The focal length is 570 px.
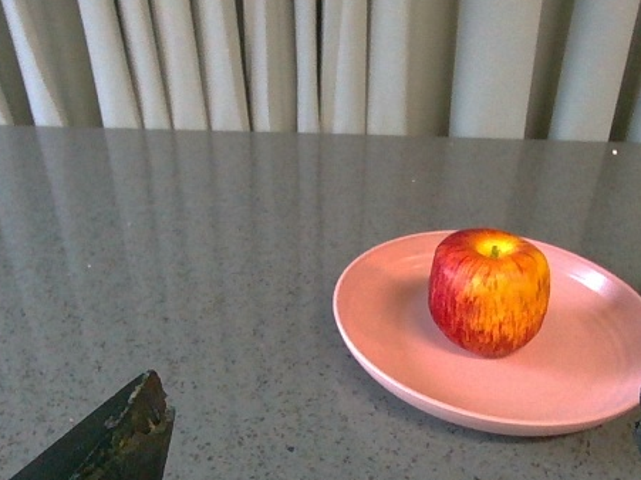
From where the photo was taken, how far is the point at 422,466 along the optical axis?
0.267 meters

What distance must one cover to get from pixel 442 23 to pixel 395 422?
54.9 cm

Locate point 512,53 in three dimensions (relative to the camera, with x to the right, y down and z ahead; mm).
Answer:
(229, -223, 674)

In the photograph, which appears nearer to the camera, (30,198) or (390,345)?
(390,345)

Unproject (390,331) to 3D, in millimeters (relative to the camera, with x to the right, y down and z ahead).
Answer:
(44, 58, 353)

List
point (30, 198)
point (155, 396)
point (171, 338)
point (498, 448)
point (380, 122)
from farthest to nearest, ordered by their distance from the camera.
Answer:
point (380, 122) → point (30, 198) → point (171, 338) → point (498, 448) → point (155, 396)

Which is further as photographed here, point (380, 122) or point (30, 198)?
point (380, 122)

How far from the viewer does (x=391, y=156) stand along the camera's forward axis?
2.177 feet

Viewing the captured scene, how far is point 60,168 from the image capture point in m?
0.629

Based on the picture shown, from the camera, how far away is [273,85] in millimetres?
714

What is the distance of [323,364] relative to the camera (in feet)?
1.101

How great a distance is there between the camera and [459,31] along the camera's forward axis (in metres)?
0.693

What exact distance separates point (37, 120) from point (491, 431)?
71.7cm

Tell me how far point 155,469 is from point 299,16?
653mm

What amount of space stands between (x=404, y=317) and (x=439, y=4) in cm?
46.4

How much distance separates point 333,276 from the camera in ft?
1.395

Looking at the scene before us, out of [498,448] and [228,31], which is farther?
[228,31]

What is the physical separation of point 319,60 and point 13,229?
0.397 m

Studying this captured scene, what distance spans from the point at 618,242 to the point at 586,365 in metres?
0.200

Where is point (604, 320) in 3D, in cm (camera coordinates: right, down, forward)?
(18.1, 5.1, 35.2)

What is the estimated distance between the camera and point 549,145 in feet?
2.296

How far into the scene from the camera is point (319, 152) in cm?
67.7

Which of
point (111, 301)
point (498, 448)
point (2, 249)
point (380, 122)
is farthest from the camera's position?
point (380, 122)
